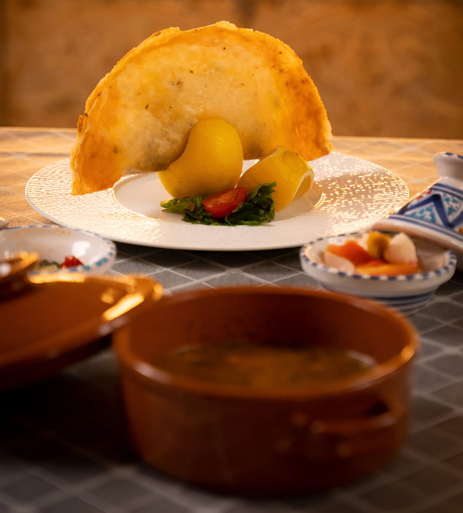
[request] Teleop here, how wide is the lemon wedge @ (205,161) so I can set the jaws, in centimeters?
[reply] about 5.3 cm
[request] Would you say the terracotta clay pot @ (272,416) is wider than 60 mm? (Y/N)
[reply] Y
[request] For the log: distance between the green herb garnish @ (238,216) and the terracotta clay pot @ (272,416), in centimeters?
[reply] about 36.7 cm
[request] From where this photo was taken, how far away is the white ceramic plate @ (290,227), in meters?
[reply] about 0.808 m
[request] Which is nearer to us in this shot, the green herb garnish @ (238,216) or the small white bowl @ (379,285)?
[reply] the small white bowl
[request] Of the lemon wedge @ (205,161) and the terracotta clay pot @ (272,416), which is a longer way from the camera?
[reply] the lemon wedge
